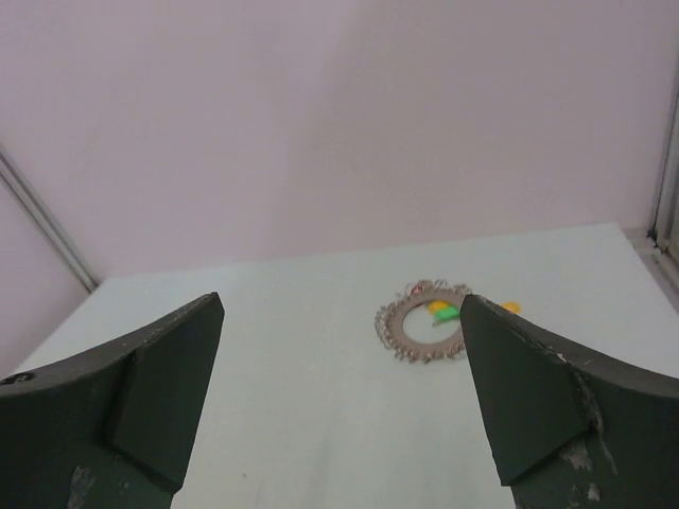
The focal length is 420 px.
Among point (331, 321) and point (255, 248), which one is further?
point (255, 248)

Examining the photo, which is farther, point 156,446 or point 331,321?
point 331,321

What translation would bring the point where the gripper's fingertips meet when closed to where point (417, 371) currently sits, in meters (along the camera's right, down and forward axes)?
(0.096, 0.132, 0.388)

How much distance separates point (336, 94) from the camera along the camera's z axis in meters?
0.640

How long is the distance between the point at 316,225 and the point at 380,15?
371 mm

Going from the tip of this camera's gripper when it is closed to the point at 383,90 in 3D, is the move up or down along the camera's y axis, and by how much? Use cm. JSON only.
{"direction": "up", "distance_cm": 26.8}

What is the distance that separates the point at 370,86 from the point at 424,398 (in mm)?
449

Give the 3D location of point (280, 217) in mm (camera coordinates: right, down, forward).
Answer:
(-123, -76, 801)

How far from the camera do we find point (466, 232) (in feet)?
2.435

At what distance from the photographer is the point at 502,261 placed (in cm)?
66.5

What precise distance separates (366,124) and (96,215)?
631mm

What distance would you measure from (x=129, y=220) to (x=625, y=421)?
96.2 centimetres

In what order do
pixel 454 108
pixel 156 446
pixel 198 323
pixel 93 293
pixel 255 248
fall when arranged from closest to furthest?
pixel 156 446, pixel 198 323, pixel 454 108, pixel 255 248, pixel 93 293

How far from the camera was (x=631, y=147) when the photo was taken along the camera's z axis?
60.2cm

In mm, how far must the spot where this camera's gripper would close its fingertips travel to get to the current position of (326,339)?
491

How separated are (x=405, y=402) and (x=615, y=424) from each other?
1.526 feet

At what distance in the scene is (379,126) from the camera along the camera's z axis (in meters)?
0.657

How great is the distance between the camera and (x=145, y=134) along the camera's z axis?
0.746 meters

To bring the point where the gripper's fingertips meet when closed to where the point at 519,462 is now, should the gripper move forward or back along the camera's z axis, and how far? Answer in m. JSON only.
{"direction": "back", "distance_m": 0.047}

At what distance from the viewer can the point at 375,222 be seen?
76.5 centimetres

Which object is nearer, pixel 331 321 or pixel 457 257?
pixel 331 321

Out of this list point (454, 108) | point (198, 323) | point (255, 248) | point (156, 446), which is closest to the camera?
point (156, 446)

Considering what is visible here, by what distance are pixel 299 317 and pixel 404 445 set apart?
28.7 cm

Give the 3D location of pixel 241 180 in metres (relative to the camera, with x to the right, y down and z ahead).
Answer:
(-0.190, -0.141, 0.767)

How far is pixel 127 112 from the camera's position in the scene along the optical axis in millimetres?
726

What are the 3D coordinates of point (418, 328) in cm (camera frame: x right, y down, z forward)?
(10.7, 10.2, 59.8)

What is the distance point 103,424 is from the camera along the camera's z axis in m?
0.078
